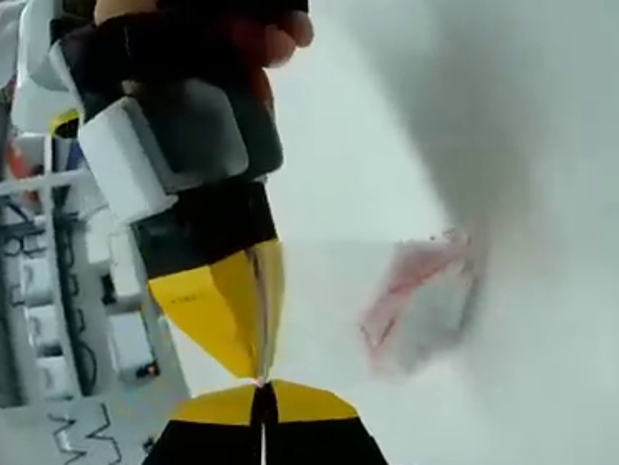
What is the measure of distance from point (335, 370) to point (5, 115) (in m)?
3.736

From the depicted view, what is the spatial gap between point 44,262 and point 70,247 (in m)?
0.563

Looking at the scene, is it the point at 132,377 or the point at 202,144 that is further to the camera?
the point at 132,377

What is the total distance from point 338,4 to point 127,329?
7.838 feet

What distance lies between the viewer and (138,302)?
2.332 metres

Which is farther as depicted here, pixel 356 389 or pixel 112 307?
pixel 112 307

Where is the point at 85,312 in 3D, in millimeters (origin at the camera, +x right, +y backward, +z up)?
(-1706, -2271, -632)

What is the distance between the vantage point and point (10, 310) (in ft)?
6.280

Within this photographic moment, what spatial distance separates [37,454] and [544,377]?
2.960 metres

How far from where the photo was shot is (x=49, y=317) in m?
1.751

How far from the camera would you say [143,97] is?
3.41 inches

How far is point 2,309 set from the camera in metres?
1.823

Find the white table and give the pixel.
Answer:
[588,130]

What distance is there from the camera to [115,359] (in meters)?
1.949

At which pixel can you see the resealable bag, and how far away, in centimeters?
[421,300], 20.1 centimeters

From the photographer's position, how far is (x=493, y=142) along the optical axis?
14.9 centimetres

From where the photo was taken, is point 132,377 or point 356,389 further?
point 132,377

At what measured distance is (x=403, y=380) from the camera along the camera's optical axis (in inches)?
8.69

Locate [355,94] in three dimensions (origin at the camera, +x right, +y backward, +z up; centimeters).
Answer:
(3.2, -21.8, 9.0)
